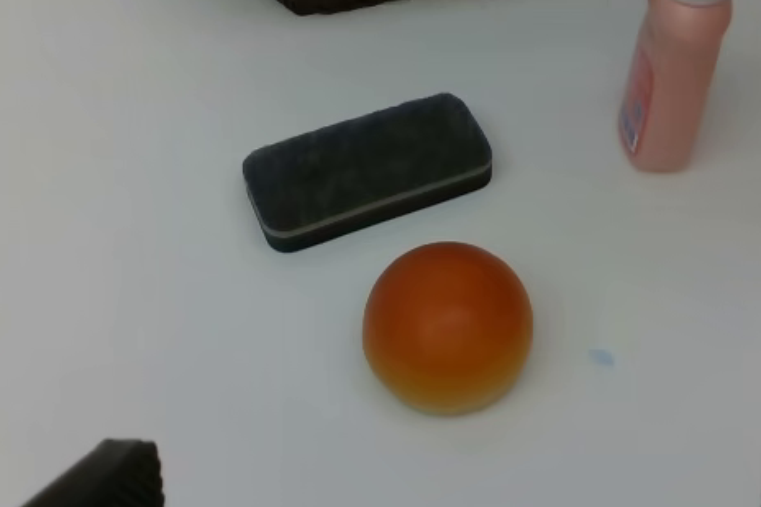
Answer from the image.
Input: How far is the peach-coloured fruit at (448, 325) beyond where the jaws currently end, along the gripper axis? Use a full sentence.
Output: The forward offset of the peach-coloured fruit at (448, 325) from the gripper's fingertips along the approach axis is 22.9 centimeters.
